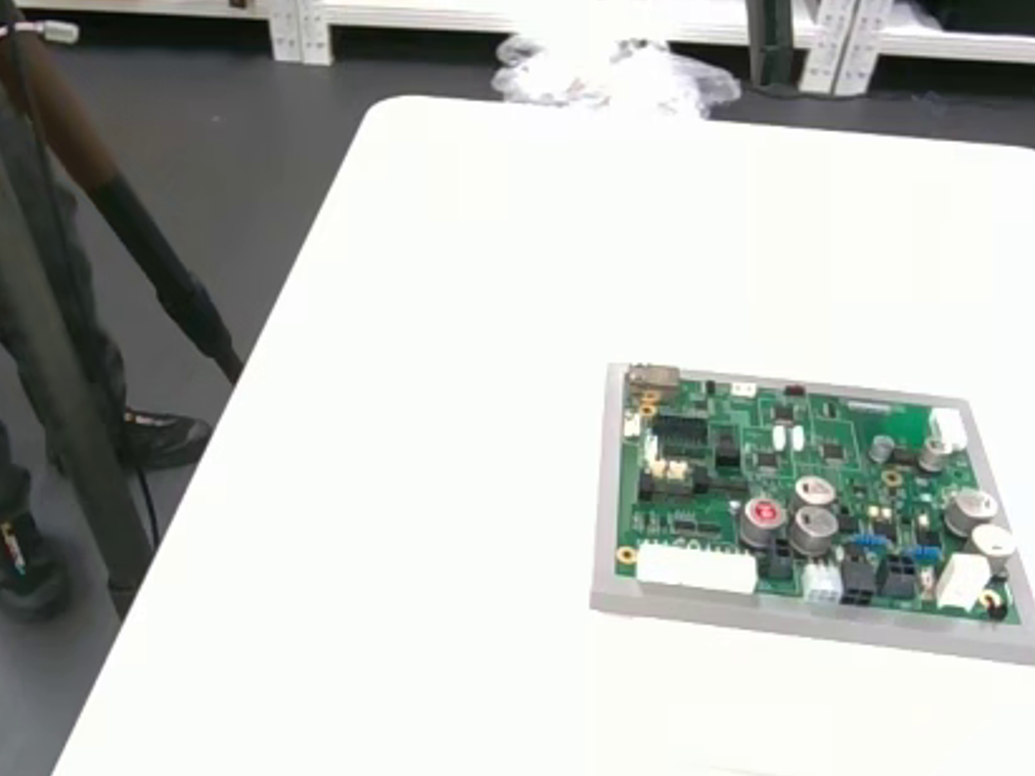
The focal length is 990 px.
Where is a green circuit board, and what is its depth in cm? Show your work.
Position in the image: (708, 467)
Opposite edges: (619, 469), (959, 512)
Span in pixels = √((959 − 619)² + (512 − 469)²) = 343 px
Real span ≈ 16.3 cm
Distance = focal length × real span ÷ span in pixels = 990 × 16.3 ÷ 343 = 47.0 cm
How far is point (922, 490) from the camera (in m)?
0.493
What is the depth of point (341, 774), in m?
0.540
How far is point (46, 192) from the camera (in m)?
0.769
